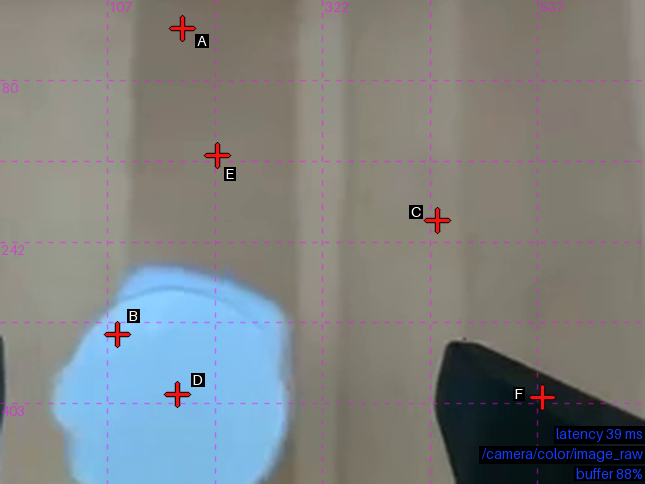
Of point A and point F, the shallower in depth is point F.
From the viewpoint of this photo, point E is 0.23 m away.
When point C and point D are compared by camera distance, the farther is point C.
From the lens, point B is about 0.14 m away.
